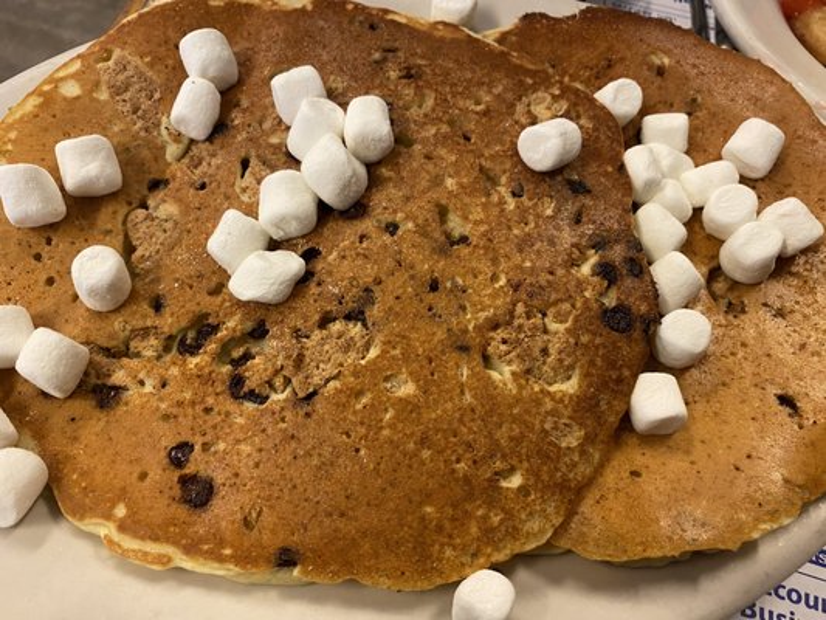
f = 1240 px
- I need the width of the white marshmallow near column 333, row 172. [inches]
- 0.5 in
